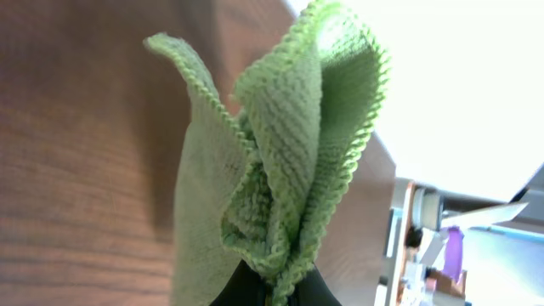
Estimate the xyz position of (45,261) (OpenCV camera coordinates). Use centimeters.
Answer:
(-13.2, 6.2, 15.8)

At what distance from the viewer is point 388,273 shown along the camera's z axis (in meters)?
1.067

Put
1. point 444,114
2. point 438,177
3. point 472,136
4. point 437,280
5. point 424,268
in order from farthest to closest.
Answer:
point 437,280 → point 424,268 → point 438,177 → point 472,136 → point 444,114

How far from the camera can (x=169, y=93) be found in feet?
0.697

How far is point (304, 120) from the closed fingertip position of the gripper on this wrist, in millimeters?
47

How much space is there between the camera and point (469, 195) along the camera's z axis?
45.31 inches

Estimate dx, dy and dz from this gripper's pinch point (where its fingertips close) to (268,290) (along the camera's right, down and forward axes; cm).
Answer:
(-0.1, 0.1, -2.6)

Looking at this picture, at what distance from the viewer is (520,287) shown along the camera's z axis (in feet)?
5.595

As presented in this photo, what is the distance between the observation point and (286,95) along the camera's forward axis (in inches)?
3.00

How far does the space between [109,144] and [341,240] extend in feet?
1.592

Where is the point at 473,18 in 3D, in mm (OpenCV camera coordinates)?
(251, -170, 343)

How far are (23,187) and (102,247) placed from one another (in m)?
0.061

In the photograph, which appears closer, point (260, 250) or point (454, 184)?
point (260, 250)

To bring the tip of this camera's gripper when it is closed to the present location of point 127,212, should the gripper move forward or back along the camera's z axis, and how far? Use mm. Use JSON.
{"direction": "forward", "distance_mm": 99}

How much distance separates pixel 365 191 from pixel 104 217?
58.2 centimetres

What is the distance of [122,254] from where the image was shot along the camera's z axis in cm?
19.5

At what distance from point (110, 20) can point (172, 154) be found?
0.099 m

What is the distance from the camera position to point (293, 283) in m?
0.063

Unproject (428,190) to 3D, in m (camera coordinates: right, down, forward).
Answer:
(0.691, 0.167, 1.225)

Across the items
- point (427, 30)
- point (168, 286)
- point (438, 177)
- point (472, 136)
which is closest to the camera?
point (168, 286)

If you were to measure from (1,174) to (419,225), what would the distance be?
1355mm

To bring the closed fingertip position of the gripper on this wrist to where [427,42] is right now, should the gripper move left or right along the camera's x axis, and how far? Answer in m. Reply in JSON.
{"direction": "right", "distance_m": 0.222}

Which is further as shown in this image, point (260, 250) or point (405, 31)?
point (405, 31)

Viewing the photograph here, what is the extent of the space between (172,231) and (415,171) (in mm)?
987

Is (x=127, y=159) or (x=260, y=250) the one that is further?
(x=127, y=159)

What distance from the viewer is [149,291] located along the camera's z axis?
21.5cm

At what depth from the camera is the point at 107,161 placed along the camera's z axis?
18.0 cm
